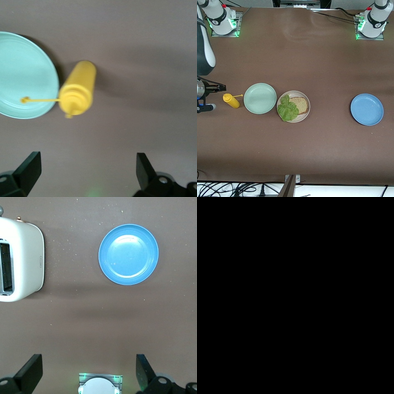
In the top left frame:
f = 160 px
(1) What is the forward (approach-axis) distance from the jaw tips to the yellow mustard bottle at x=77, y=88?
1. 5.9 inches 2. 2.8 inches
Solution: 2.
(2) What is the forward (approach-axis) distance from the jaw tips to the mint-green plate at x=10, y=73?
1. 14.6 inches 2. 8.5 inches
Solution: 2.
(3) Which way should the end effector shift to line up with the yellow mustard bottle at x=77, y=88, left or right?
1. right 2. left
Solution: 2.
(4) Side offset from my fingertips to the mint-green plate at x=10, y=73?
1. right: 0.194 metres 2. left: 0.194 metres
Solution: 2.
